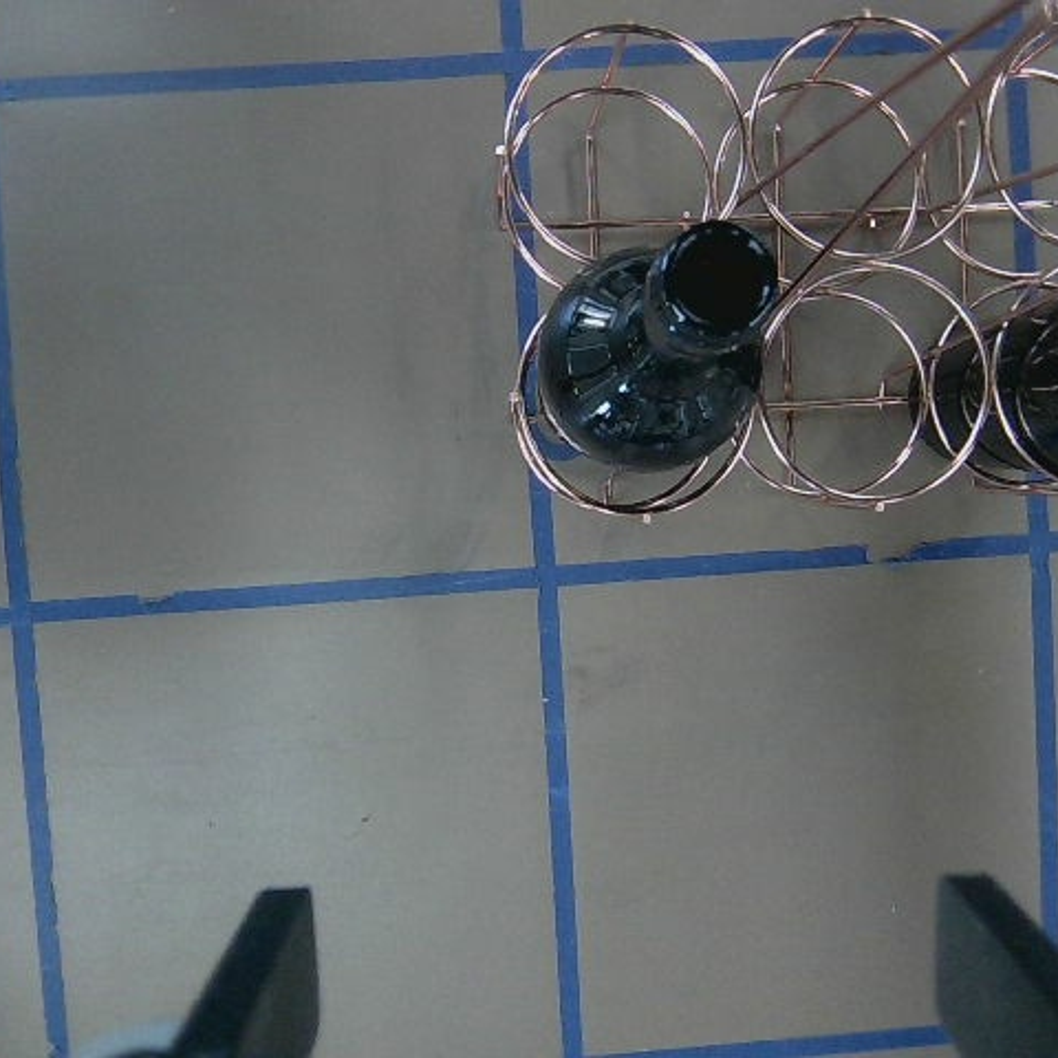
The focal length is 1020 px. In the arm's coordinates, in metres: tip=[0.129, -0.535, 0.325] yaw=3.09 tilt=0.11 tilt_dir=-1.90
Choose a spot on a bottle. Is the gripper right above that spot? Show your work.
Bottle: at (682, 397)
Where the gripper would land: (551, 661)
Gap right in the image ≈ 0.035 m
Gap up in the image ≈ 0.099 m
Image right, in the arm's axes = (cos(yaw), sin(yaw)) = (cos(3.09), sin(3.09)) = (-0.999, 0.052)
Image up, in the arm's axes = (-sin(yaw), cos(yaw)) = (-0.052, -0.999)
Move = gap right * image right + gap up * image up = 0.035 * (-0.999, 0.052) + 0.099 * (-0.052, -0.999) = (-0.040, -0.097) m
New position = tip + move = (0.129, -0.535) + (-0.040, -0.097) = (0.089, -0.632) m
Distance to move = sqrt((-0.040)^2 + (-0.097)^2) = 0.105 m
Lined up (within 0.02 m)? 0.105 >= 0.02, so no
